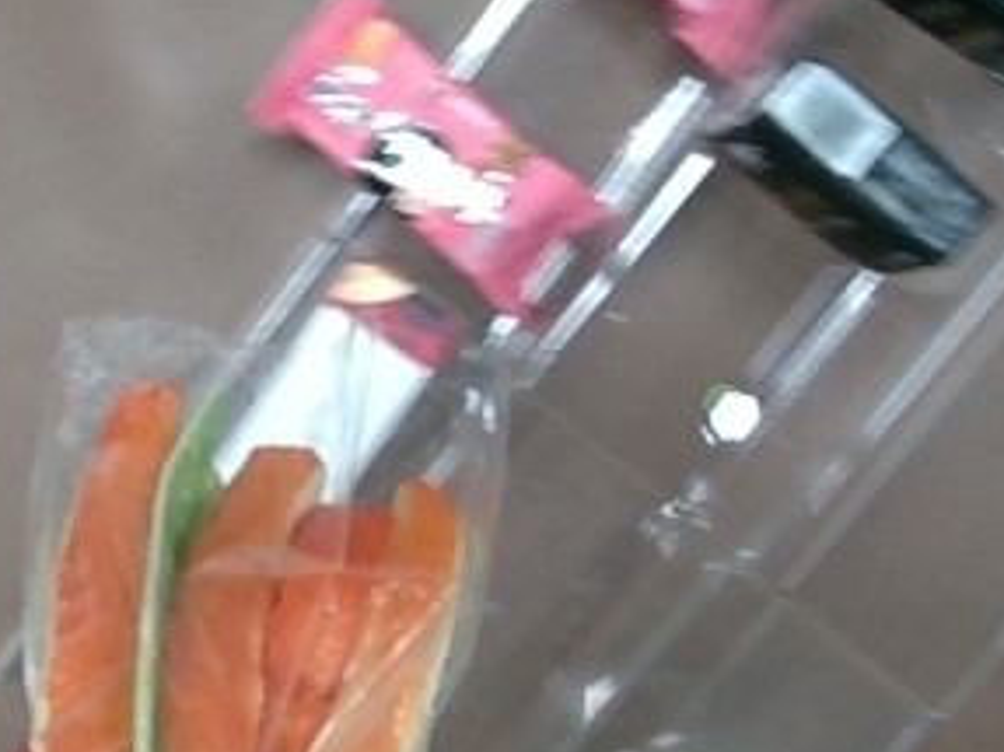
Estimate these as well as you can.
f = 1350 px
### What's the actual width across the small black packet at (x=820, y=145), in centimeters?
3.9

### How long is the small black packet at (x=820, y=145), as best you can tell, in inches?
2.8

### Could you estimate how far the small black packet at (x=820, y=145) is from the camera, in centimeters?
38.2

